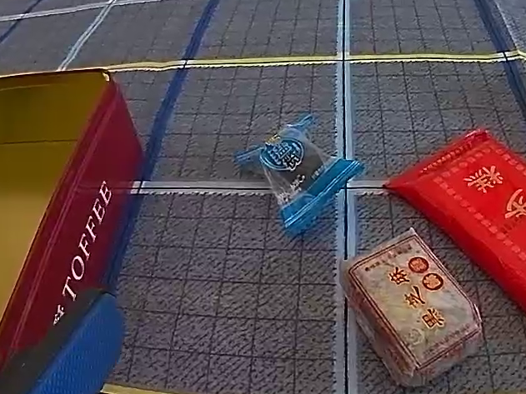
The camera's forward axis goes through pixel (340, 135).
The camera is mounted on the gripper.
### Where in 3D space is the blue-wrapped candy, relative to the camera? Use the camera axes x right, y down, z forward and give the answer in cm.
[-1.8, 1.2, 22.7]

### Using the camera axes x right, y down, z forward, what are the x, y, z coordinates of the red flat pack in cm?
[7.5, 3.4, 20.5]

